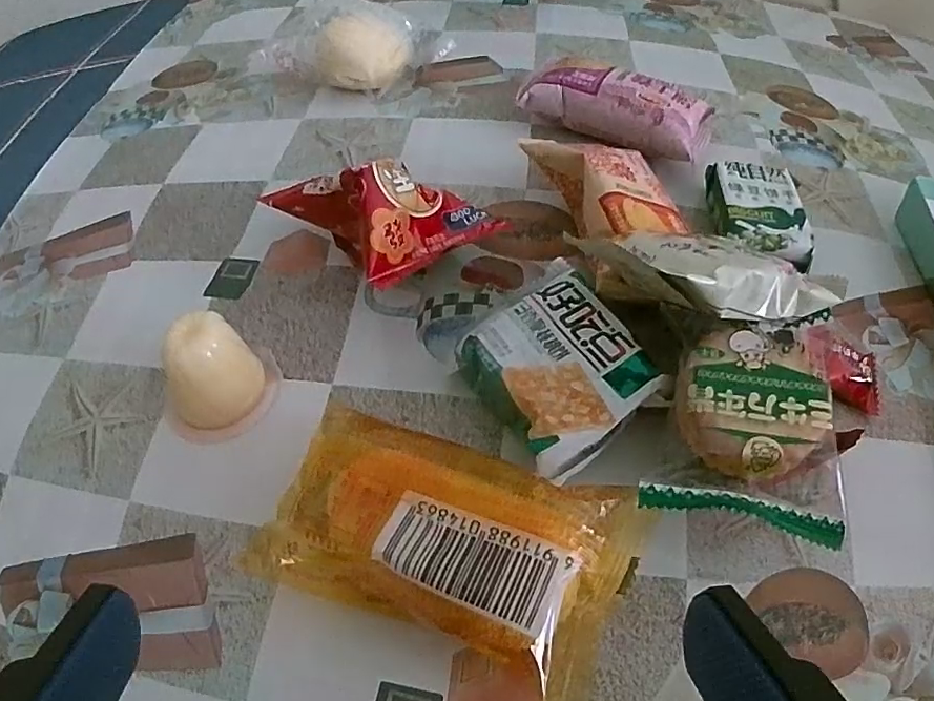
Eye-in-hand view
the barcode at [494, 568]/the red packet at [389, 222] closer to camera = barcode
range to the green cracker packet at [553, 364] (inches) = 8
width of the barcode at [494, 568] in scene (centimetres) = 2
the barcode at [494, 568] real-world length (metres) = 0.05
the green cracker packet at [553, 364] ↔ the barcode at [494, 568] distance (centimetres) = 8
